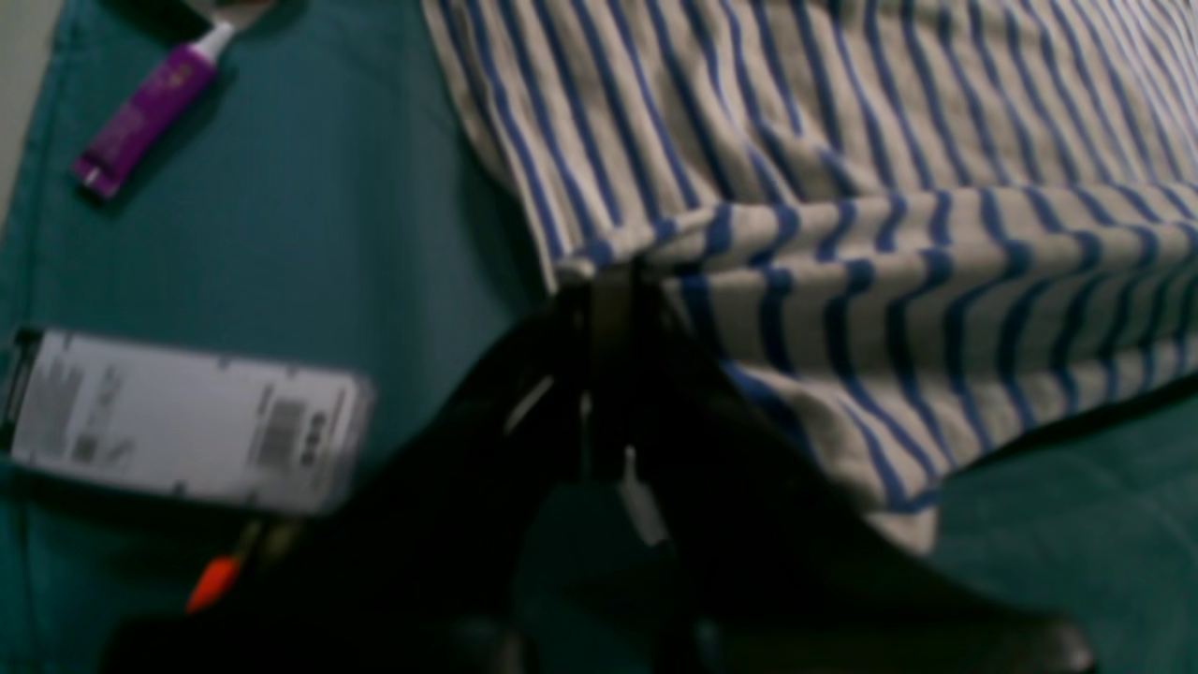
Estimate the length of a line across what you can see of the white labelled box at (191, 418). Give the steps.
True size ≈ 5.0 cm
Endpoints: (180, 499), (201, 352)
Size in the image = √((201 - 180)² + (499 - 352)²) = 148 px
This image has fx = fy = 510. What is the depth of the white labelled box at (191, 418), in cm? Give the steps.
Depth = focal length · true size / size in the image = 510 · 5.0 / 148 = 17.2 cm
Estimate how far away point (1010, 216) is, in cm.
20.2
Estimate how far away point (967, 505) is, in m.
0.20
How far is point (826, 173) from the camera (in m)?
0.22
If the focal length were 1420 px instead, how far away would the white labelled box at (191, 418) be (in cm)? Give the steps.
Depth = focal length · true size / size in the image = 1420 · 5.0 / 148 = 48.0 cm
